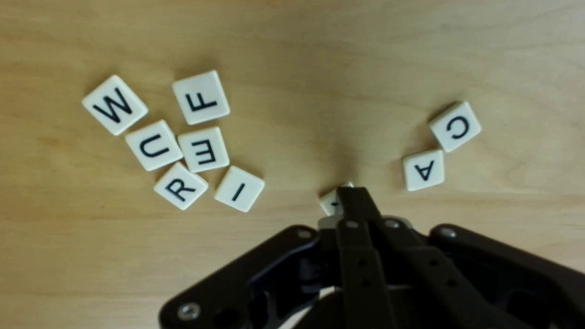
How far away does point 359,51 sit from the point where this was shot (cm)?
14.3 centimeters
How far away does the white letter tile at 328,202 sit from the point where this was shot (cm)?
17.5 centimeters
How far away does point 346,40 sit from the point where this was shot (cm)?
14.1 centimeters
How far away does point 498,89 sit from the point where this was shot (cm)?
15.7 centimeters
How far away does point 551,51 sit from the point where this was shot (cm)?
15.1 centimeters
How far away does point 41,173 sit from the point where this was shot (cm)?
15.4 centimeters
